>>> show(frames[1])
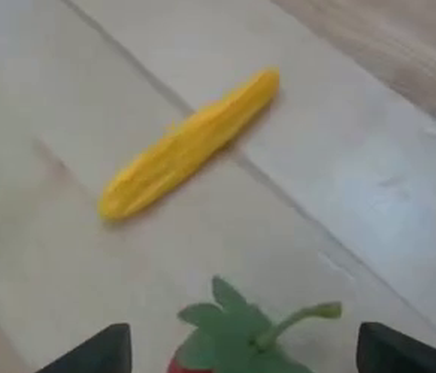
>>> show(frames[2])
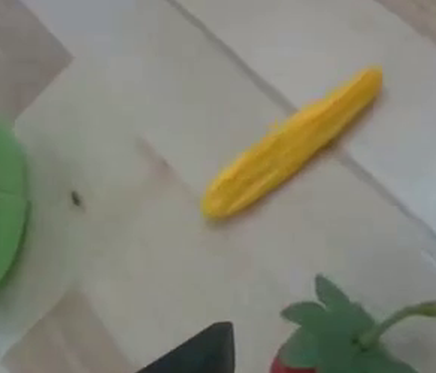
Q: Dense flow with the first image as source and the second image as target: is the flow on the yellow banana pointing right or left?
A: right
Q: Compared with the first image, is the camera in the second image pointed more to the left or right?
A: left
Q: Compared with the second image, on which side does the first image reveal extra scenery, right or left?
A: right
